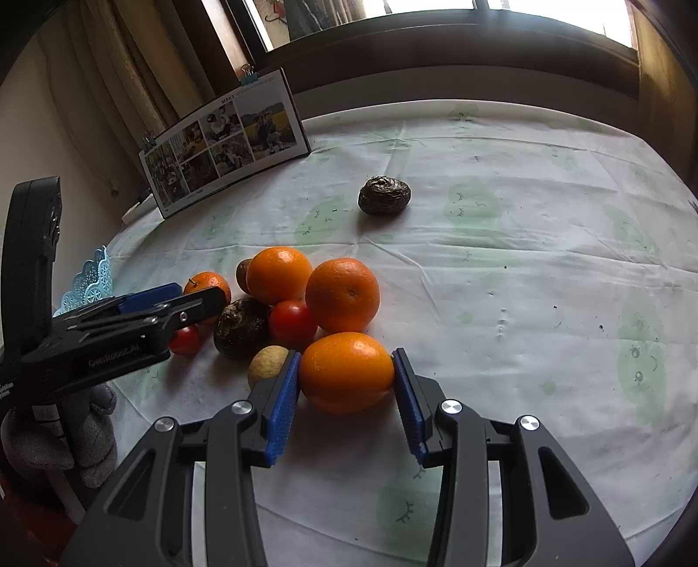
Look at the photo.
How far should the jaws open to grab the big orange at [345, 373]? Roughly is fine.
4 cm.
Which is nearer to us in this shot, the small red fruit at [292, 323] or the big orange at [345, 373]?
(1) the small red fruit
(2) the big orange
2
I want to know how far the pale green patterned cloth at [536, 268] is from the camera.
(1) 13 cm
(2) 52 cm
(3) 26 cm
1
